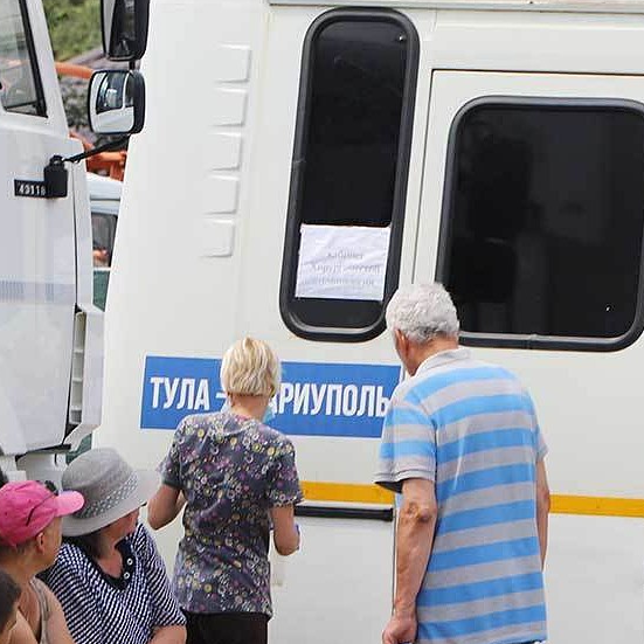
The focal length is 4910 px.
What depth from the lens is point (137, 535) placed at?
14406mm

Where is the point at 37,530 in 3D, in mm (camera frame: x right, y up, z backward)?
(-739, -541, -12789)

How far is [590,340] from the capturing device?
1603 cm

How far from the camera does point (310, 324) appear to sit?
54.6ft

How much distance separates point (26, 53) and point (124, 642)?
2494 mm

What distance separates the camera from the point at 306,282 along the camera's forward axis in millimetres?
16667

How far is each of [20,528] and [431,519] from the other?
6.60 ft

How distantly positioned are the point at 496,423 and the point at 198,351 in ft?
8.13

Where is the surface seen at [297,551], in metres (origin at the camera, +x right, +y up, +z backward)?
(-0.08, -0.76, -16.36)

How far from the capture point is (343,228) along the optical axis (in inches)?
655

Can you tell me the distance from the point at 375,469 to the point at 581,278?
952mm

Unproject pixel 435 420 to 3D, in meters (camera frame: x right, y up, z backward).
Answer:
(0.34, -0.29, -14.52)

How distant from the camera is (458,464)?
14.5 metres

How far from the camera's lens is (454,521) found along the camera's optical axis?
14.5 metres

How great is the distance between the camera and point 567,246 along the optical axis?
53.1 ft

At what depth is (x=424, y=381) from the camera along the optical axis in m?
14.6

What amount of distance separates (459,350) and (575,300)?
4.03 ft

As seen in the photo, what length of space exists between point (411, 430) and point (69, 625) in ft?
4.00
